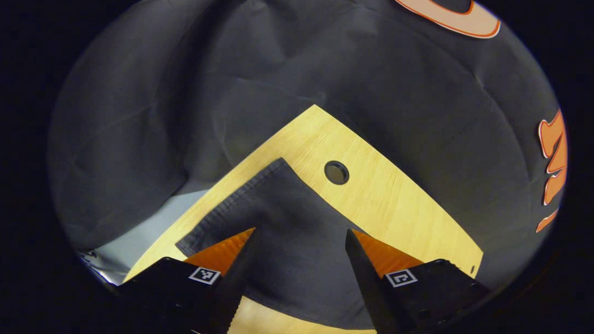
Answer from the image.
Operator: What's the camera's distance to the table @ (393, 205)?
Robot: About 34.0 cm.
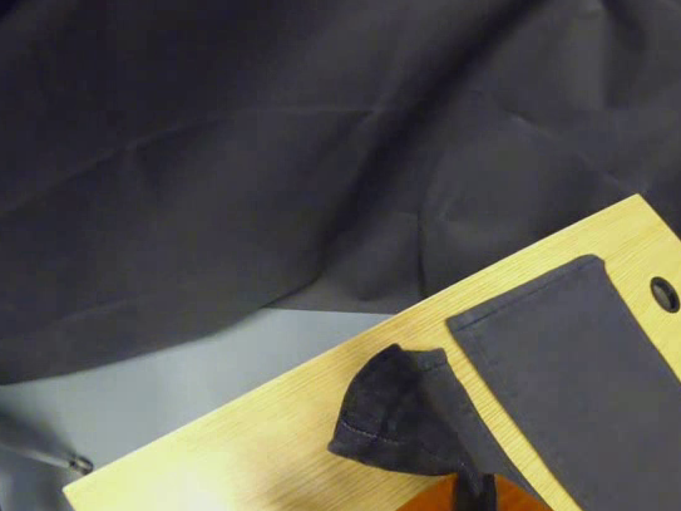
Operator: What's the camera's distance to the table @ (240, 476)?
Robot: About 23.2 cm.
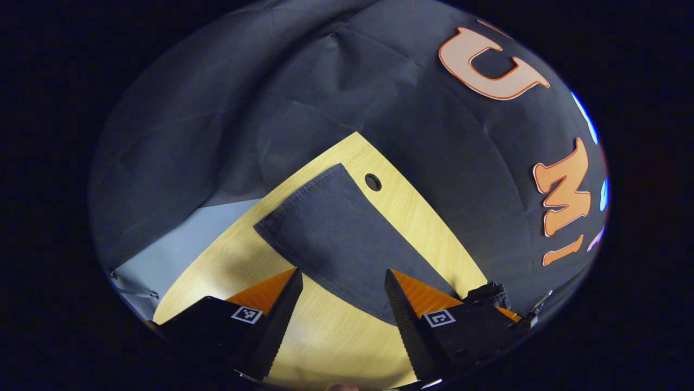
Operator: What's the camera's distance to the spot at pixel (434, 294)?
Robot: About 9.0 cm.
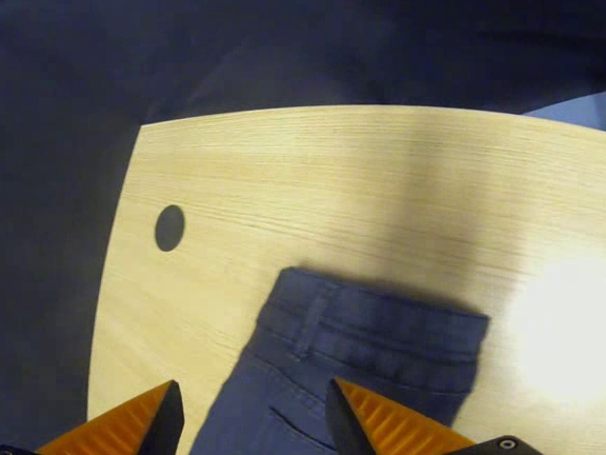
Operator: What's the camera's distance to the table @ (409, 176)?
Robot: About 22.3 cm.
